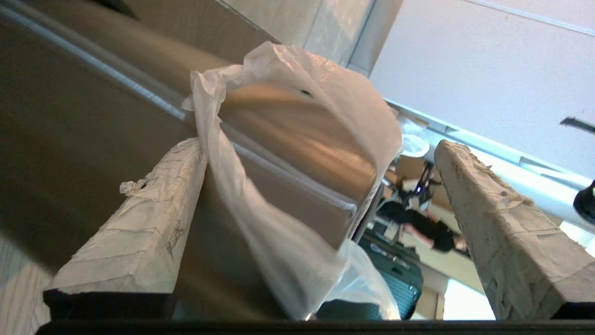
Which of pixel [551, 180] and pixel [475, 119] is at the front, depth-wise?
Pixel [475, 119] is in front.

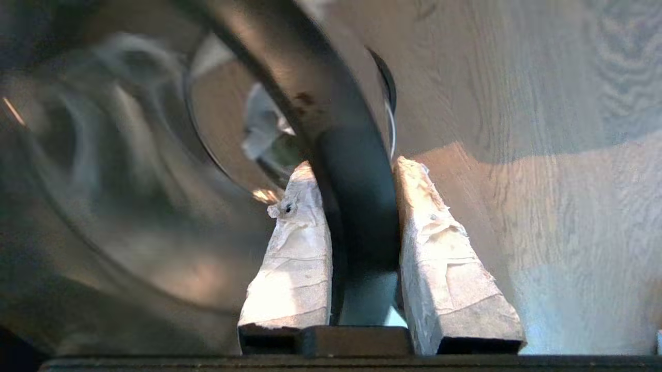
Which of pixel [594, 27] and pixel [634, 344] is at the front, depth-wise?
Pixel [594, 27] is in front.

